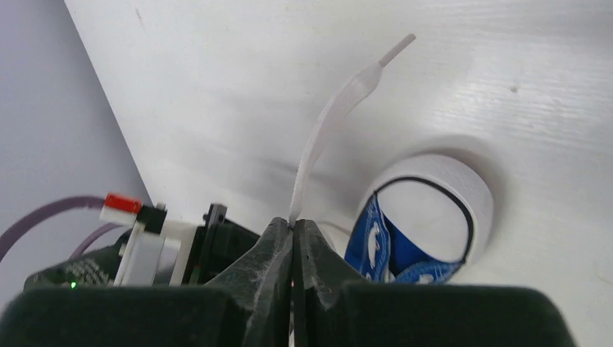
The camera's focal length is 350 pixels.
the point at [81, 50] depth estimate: 66 cm.
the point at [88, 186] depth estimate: 74 cm.
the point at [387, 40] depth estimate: 24 cm.
